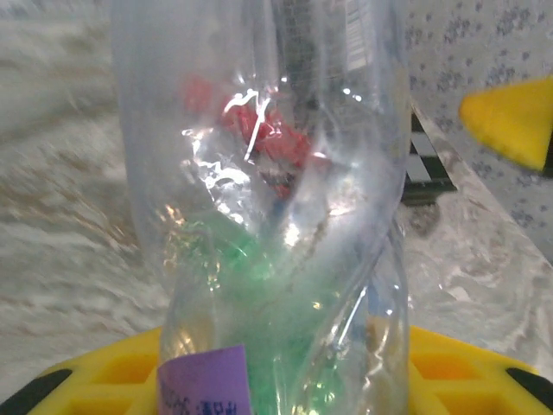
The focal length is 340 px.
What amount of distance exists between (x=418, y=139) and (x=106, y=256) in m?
0.42

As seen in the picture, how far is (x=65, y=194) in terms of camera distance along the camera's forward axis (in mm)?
289

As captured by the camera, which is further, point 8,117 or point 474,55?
point 474,55

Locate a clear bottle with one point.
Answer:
[276, 217]

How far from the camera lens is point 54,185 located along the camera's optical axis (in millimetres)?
289

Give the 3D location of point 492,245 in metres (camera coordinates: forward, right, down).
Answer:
(0.508, 0.320, 0.057)

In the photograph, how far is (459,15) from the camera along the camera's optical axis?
0.59 metres

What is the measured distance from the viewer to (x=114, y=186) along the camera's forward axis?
31.1cm

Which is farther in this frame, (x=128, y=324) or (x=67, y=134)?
(x=67, y=134)

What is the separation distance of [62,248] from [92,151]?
98 millimetres

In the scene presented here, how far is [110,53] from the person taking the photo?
381mm

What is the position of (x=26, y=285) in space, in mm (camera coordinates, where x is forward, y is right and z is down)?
(248, -188, 58)

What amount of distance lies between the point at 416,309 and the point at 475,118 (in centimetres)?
25.3

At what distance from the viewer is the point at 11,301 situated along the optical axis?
24.0 cm

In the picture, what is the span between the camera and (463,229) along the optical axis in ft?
1.63

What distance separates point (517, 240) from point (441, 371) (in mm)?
587

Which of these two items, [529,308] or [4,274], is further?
[529,308]

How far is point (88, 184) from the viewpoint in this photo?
302 mm
